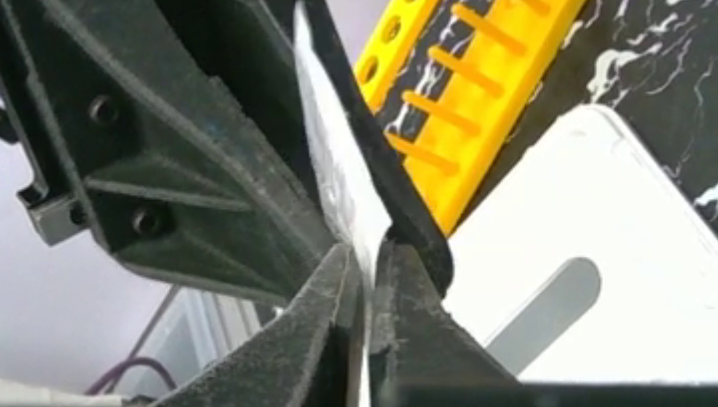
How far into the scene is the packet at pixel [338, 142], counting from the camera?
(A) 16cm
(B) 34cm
A
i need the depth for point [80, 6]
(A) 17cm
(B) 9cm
A
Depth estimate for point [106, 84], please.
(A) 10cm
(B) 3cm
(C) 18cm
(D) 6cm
C
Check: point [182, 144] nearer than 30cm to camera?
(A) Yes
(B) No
A
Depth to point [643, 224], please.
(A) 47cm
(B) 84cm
A
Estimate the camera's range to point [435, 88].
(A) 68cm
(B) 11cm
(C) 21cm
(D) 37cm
A
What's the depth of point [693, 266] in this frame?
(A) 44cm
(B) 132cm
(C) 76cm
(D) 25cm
A
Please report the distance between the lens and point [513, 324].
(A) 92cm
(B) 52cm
B
